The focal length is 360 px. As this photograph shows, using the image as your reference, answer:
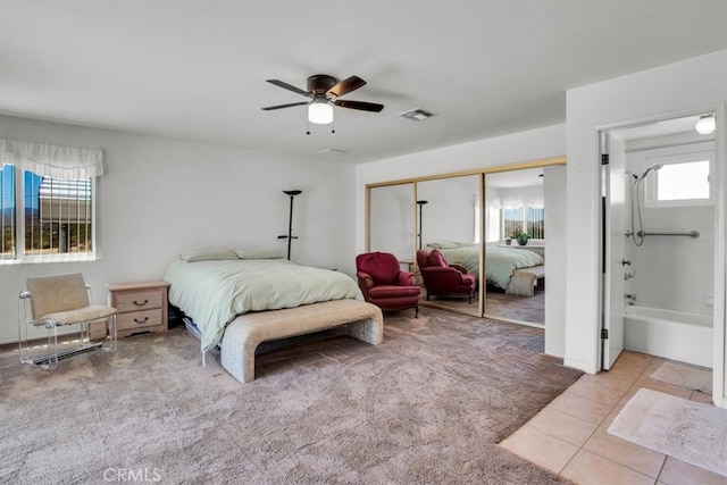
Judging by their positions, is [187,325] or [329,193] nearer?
[187,325]

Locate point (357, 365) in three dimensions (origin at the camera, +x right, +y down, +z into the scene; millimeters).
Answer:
(-57, 1110, 3270)

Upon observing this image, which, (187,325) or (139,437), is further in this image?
(187,325)

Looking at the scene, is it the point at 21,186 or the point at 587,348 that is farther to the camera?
the point at 21,186

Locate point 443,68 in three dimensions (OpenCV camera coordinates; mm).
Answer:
(609, -1322, 2748)

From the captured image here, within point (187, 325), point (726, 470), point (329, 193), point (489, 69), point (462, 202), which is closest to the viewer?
point (726, 470)

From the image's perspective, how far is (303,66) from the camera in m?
2.67

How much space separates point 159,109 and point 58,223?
1.90 metres

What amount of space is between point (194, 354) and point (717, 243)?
4351 millimetres

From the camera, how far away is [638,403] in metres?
2.54

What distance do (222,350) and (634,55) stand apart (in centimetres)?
389

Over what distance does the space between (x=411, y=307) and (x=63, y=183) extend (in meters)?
4.50

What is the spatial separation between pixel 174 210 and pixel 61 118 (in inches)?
60.0

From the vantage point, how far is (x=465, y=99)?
3406mm

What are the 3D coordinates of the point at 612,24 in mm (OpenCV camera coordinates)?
(1482, -1296, 2146)

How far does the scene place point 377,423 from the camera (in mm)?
2301

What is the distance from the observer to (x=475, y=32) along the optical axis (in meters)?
2.23

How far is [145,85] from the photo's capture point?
3051 millimetres

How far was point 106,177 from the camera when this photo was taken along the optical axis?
4.42 metres

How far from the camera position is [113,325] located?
155 inches

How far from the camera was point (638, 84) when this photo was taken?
2.79 m

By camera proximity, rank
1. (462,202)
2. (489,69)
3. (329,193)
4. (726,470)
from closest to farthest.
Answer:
(726,470) < (489,69) < (462,202) < (329,193)

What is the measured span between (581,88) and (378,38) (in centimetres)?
193
